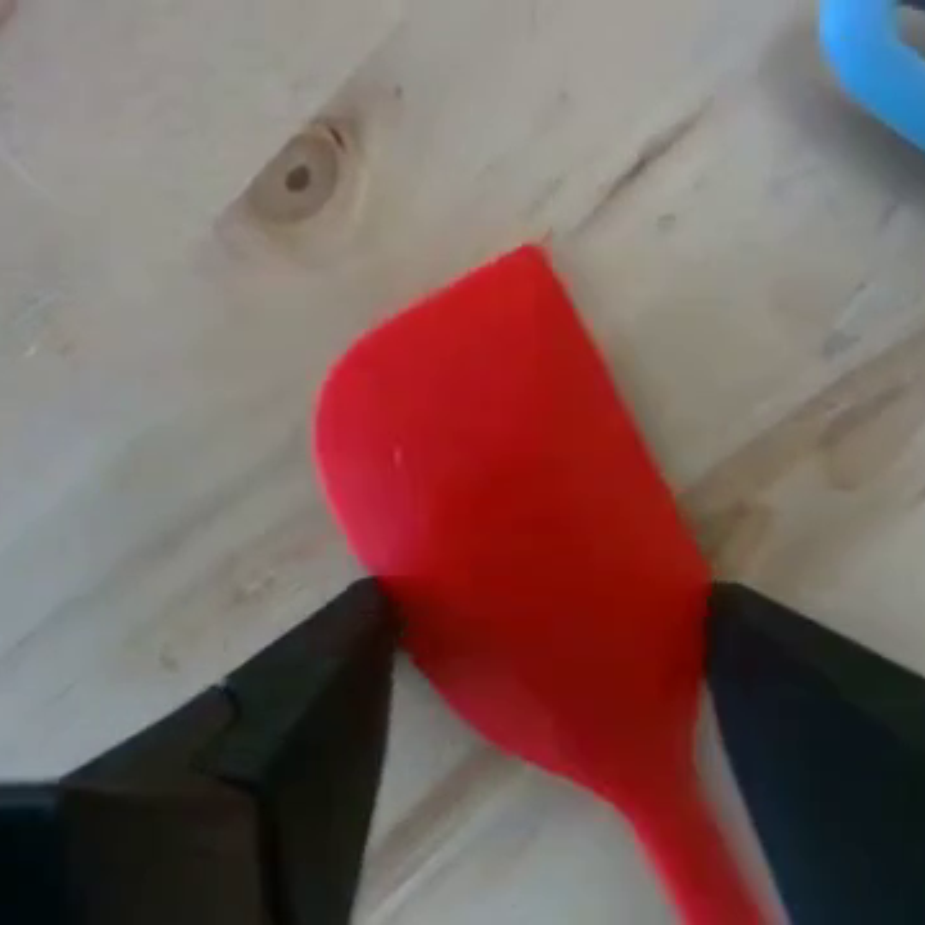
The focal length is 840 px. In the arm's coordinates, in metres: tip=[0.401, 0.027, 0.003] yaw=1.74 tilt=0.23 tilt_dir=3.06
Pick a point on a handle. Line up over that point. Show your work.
Handle: pixel (666, 810)
Going straight down, the gripper lands at: (554, 616)
Error right in the picture ~ 0.012 m
Error up in the picture ~ -0.020 m
Picture right, in the arm's axes = (cos(yaw), sin(yaw)) = (cos(1.74), sin(1.74)) = (-0.168, 0.986)
Picture up, in the arm's axes = (-sin(yaw), cos(yaw)) = (-0.986, -0.168)
Move = error right * picture right + error up * picture up = 0.012 * (-0.168, 0.986) + (-0.020) * (-0.986, -0.168) = (0.018, 0.015) m
New position = tip + move = (0.401, 0.027) + (0.018, 0.015) = (0.419, 0.042) m
Distance to move = sqrt(0.018**2 + 0.015**2) = 0.023 m
Lined up already (within 0.02 m)? 0.023 >= 0.02, so no
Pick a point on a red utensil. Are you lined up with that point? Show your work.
Red utensil: pixel (502, 499)
Going straight down, the gripper lands at: (554, 616)
Error right in the picture ~ -0.008 m
Error up in the picture ~ 0.018 m
Picture right, in the arm's axes = (cos(yaw), sin(yaw)) = (cos(1.74), sin(1.74)) = (-0.168, 0.986)
Picture up, in the arm's axes = (-sin(yaw), cos(yaw)) = (-0.986, -0.168)
Move = error right * picture right + error up * picture up = -0.008 * (-0.168, 0.986) + 0.018 * (-0.986, -0.168) = (-0.016, -0.011) m
New position = tip + move = (0.401, 0.027) + (-0.016, -0.011) = (0.385, 0.016) m
Distance to move = sqrt((-0.016)**2 + (-0.011)**2) = 0.019 m
Lined up (within 0.02 m)? 0.019 < 0.02, so yes
